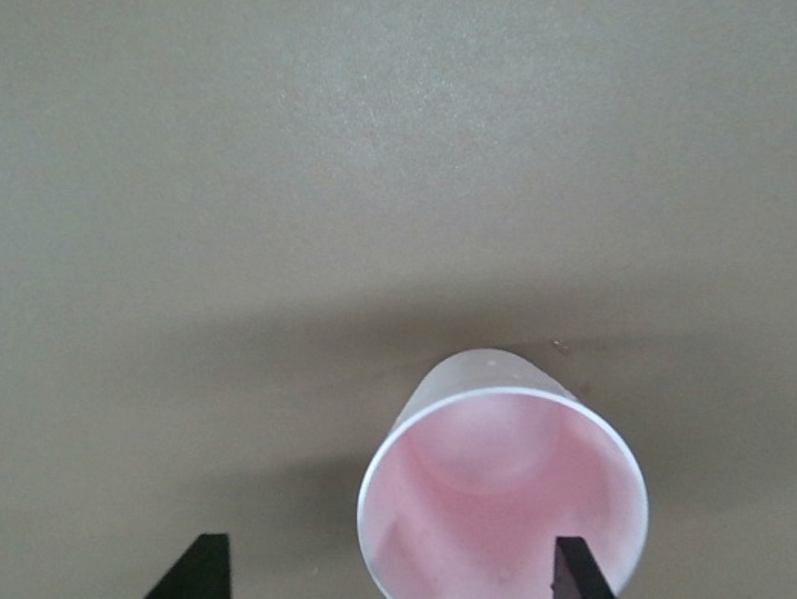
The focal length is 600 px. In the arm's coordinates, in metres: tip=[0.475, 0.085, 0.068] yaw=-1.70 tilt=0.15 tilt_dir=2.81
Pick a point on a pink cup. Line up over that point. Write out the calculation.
Pink cup: at (493, 464)
Going straight down, the gripper lands at: (396, 532)
Gap right in the image ~ 0.032 m
Gap up in the image ~ -0.008 m (as if seen from straight overhead; perspective puts the point's pixel above the landing spot)
Image right, in the arm's axes = (cos(yaw), sin(yaw)) = (cos(-1.70), sin(-1.70)) = (-0.129, -0.992)
Image up, in the arm's axes = (-sin(yaw), cos(yaw)) = (0.992, -0.129)
Move = gap right * image right + gap up * image up = 0.032 * (-0.129, -0.992) + (-0.008) * (0.992, -0.129) = (-0.012, -0.031) m
Goal = tip + move = (0.475, 0.085) + (-0.012, -0.031) = (0.463, 0.054) m
Length of the move = sqrt((-0.012)**2 + (-0.031)**2) = 0.033 m
Lined up before moving (within 0.02 m)? 0.033 >= 0.02, so no
